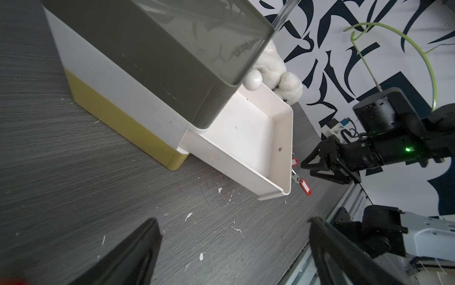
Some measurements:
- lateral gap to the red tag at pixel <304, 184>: Right: 21.0 centimeters
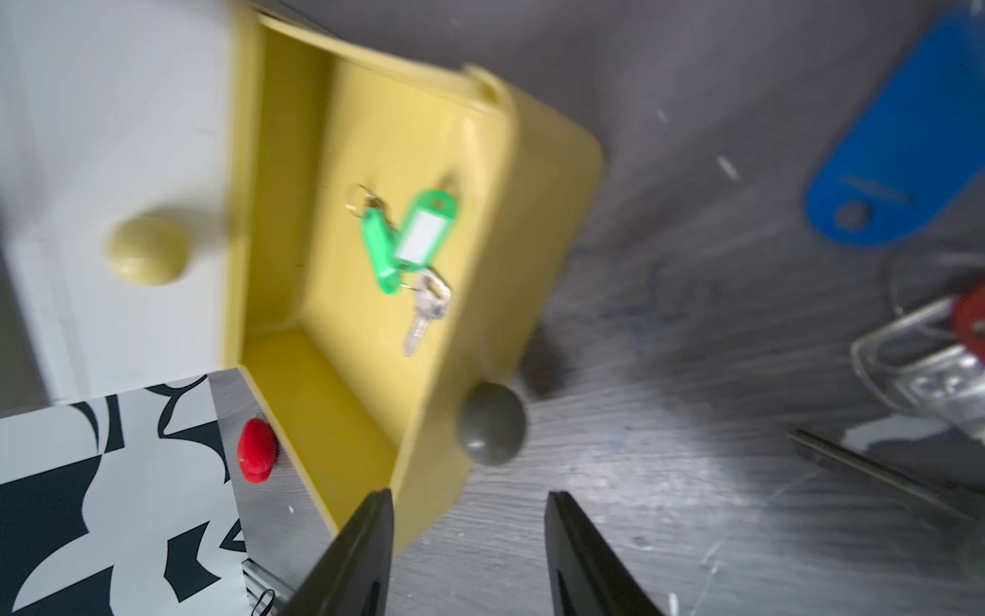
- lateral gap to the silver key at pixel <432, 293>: Left: 2.4 centimeters
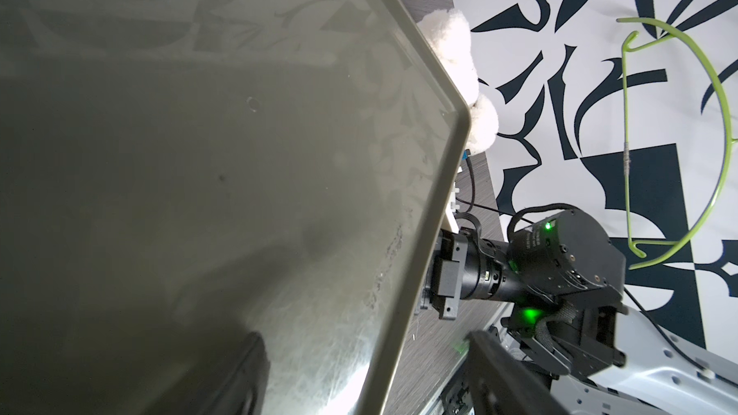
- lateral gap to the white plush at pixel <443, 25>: Right: 11.2 centimeters
